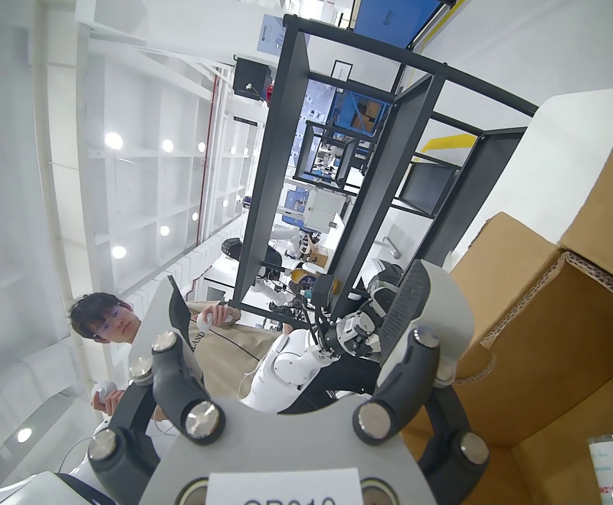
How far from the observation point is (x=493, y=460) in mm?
225

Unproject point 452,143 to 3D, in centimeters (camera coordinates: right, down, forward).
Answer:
(103.9, -74.1, 158.3)

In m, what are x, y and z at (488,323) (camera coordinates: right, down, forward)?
(0.145, 0.059, 0.178)

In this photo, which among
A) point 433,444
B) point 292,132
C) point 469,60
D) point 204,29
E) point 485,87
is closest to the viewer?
point 433,444

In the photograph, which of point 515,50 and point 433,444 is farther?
point 515,50

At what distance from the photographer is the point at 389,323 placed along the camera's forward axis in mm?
97

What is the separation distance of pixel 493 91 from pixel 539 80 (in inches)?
41.21

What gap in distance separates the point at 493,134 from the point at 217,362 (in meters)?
1.236

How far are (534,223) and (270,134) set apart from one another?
55.2 cm

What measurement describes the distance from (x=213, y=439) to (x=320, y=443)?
2.5cm

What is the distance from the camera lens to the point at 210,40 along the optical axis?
10.226 ft

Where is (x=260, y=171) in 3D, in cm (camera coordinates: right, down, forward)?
(-11.5, -19.7, 59.5)

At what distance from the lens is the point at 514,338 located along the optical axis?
0.170 metres

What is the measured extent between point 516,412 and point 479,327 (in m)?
0.106

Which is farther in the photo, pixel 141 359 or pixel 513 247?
pixel 513 247

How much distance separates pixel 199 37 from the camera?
3.107 meters

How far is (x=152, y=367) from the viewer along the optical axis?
0.232 ft

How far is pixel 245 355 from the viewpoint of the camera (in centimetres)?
83.5

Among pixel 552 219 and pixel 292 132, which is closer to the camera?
pixel 552 219

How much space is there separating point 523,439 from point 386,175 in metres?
0.590

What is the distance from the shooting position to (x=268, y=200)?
2.307 feet

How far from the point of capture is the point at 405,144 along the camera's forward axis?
0.563m

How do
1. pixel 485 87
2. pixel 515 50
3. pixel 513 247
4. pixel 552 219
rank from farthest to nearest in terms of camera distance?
pixel 515 50 → pixel 485 87 → pixel 552 219 → pixel 513 247
